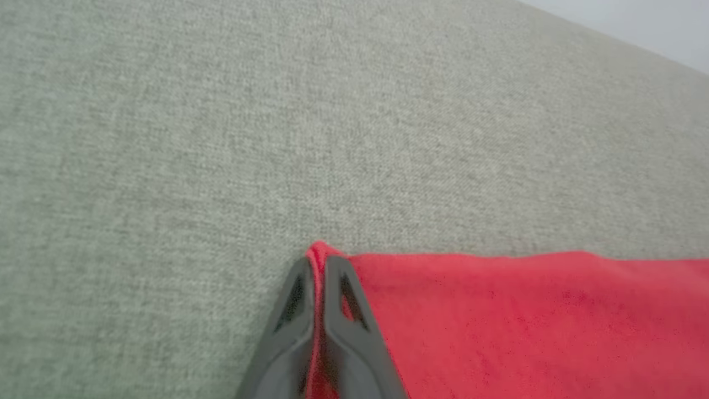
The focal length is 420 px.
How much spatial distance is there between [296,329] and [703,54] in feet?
1.951

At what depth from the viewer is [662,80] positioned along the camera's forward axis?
0.249 meters

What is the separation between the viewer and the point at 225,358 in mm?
78

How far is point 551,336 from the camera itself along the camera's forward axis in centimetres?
11.1

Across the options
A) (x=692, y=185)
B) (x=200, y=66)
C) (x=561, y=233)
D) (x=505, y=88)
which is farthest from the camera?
(x=692, y=185)

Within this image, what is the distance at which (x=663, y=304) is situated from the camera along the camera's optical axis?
13.0 cm

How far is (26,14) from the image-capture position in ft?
0.332

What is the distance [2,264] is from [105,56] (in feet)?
0.198

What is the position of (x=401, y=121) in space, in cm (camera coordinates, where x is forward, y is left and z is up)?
(13.3, -1.4, 2.4)

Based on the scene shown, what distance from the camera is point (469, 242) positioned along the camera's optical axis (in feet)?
0.389

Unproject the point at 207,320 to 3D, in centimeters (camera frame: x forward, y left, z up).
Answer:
(8.1, 3.0, -2.5)

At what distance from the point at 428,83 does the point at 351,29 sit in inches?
1.31

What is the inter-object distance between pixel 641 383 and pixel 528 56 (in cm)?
13.7

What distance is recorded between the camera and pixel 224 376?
7.7 centimetres

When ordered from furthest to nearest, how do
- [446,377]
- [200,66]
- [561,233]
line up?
1. [561,233]
2. [200,66]
3. [446,377]

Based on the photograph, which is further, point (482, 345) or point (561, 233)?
point (561, 233)

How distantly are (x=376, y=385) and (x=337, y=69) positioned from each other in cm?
10.0

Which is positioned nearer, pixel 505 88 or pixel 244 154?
pixel 244 154

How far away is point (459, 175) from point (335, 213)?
4.6 cm

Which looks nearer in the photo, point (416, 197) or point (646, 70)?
point (416, 197)

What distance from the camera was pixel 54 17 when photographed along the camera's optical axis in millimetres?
104

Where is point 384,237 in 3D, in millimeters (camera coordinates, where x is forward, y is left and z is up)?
(108, -8, -10)

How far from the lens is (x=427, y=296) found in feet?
0.338
